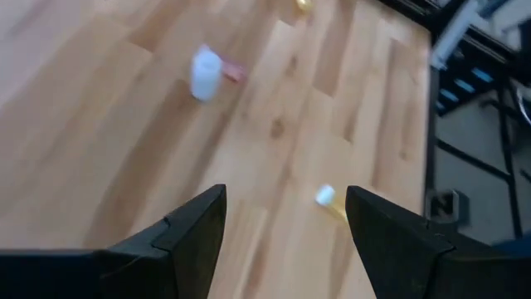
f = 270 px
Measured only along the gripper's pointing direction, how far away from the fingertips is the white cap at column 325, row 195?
21.7cm in the pointing direction.
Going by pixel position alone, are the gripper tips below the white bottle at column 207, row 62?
Yes.
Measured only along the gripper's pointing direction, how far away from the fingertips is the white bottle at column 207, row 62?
22.5cm in the pointing direction.
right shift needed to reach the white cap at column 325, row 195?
Yes
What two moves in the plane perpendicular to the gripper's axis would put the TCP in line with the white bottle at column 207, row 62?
The gripper should go 7.9cm to the left and 4.6cm up.
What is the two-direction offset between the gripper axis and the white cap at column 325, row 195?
In the tool frame, pointing the fingers straight at the white cap at column 325, row 195 calls for a shift of 6.6cm to the right and 12.0cm down.
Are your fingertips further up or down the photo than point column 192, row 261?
In the photo, the fingertips appear further up.
